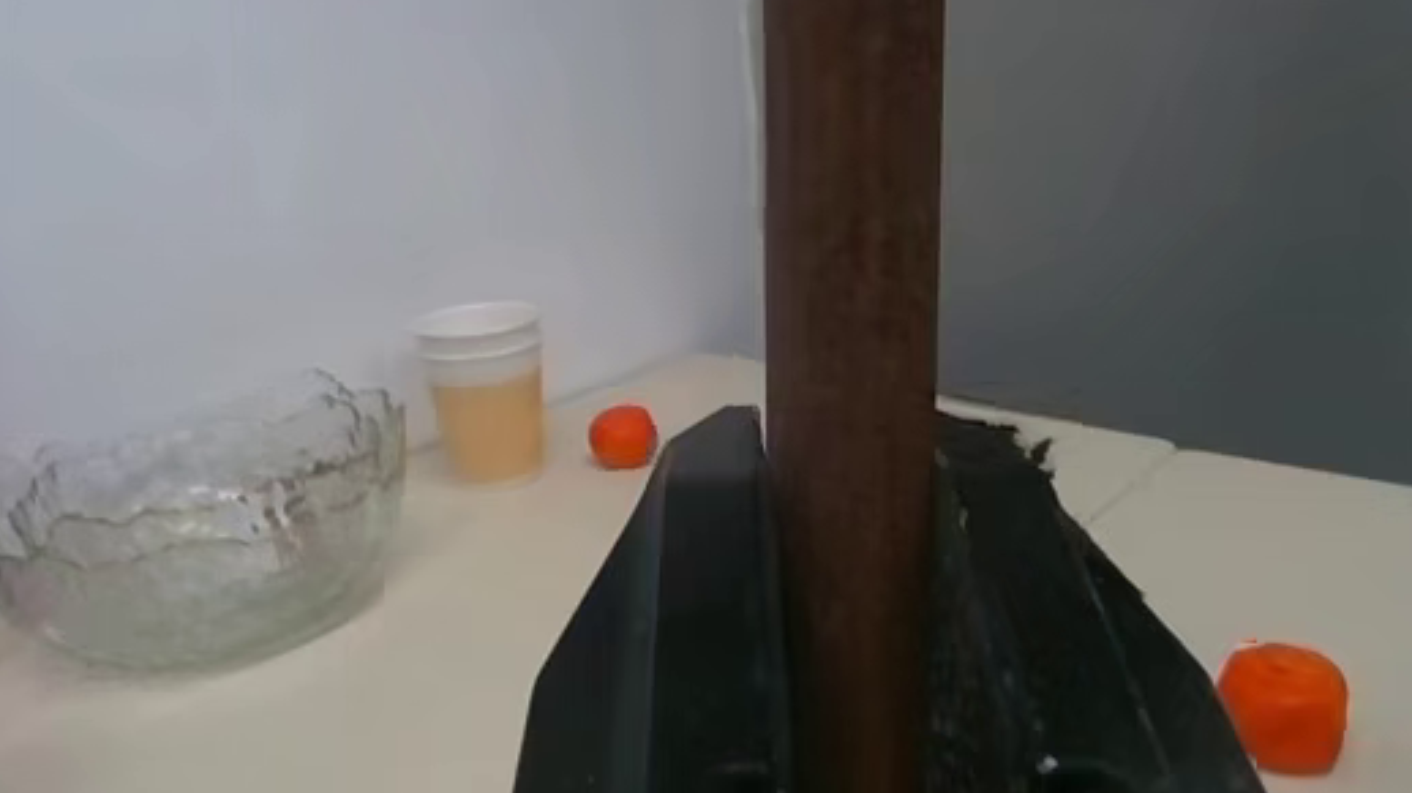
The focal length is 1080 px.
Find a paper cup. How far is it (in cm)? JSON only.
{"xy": [481, 350], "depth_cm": 61.1}
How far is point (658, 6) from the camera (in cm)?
80.0
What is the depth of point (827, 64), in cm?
6.9
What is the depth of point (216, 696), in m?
0.433
